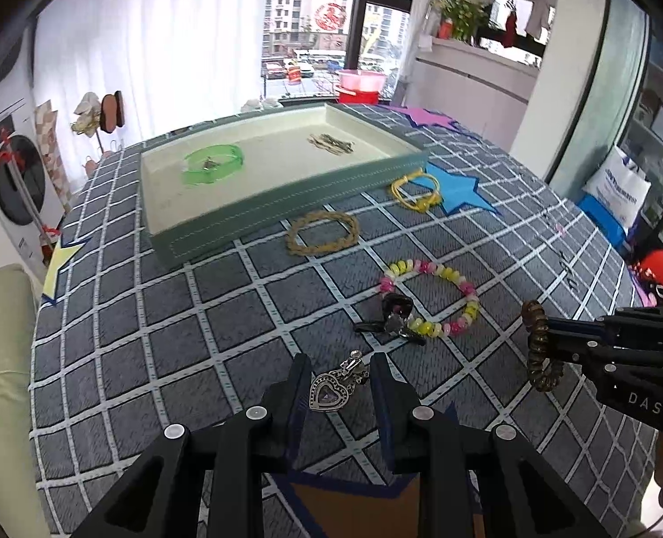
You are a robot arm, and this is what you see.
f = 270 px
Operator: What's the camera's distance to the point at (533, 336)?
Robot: 0.130 metres
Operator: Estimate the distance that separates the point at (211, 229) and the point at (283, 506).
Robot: 0.178 metres
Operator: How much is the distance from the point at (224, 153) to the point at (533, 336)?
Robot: 0.347 metres
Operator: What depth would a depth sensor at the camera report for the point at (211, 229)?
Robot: 0.182 metres
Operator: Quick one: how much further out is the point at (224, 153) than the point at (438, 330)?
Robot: 0.134 metres
